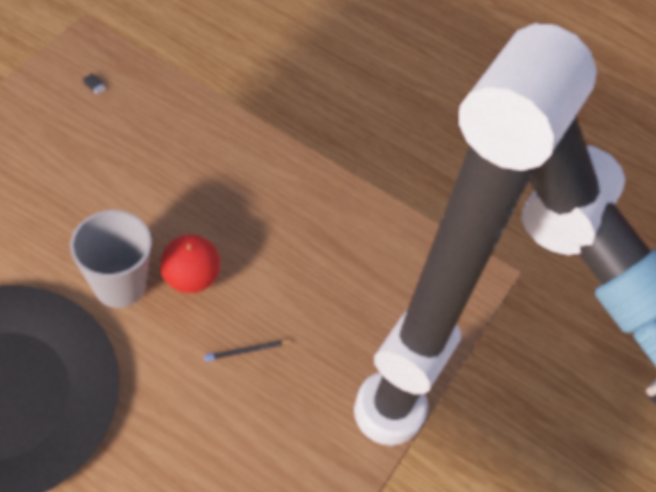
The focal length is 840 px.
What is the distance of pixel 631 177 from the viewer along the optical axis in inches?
80.94

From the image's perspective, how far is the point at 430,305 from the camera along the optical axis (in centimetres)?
71.0

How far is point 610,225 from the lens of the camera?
2.170ft

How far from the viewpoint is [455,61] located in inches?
86.76

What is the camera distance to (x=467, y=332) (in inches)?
40.84

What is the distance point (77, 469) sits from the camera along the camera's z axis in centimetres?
88.0

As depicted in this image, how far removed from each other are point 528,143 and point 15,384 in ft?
2.22

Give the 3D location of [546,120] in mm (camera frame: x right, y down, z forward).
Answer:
(124, -71, 485)

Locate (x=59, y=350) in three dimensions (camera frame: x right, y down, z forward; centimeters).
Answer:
(-31.1, 12.1, 96.2)

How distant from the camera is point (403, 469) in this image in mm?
1602

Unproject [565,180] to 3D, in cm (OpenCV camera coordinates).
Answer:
(16.7, -4.5, 59.6)

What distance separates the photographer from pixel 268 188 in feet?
3.69

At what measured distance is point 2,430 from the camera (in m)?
0.91
